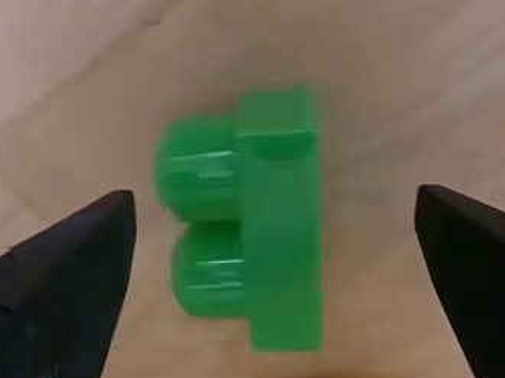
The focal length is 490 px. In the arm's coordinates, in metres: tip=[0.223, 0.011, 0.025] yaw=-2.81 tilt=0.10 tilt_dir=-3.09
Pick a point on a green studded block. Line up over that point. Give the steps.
Green studded block: at (250, 219)
Going straight down, the gripper lands at: (268, 213)
Offset right in the picture ≈ -0.005 m
Offset up in the picture ≈ -0.002 m
Picture right, in the arm's axes = (cos(yaw), sin(yaw)) = (cos(-2.81), sin(-2.81)) = (-0.946, -0.326)
Picture up, in the arm's axes = (-sin(yaw), cos(yaw)) = (0.326, -0.946)
Move = offset right * picture right + offset up * picture up = -0.005 * (-0.946, -0.326) + (-0.002) * (0.326, -0.946) = (0.004, 0.004) m
Target = tip + move = (0.223, 0.011) + (0.004, 0.004) = (0.227, 0.015) m
Distance to move = sqrt(0.004^2 + 0.004^2) = 0.006 m
Lined up to begin with (within 0.02 m)? 0.006 < 0.02, so yes
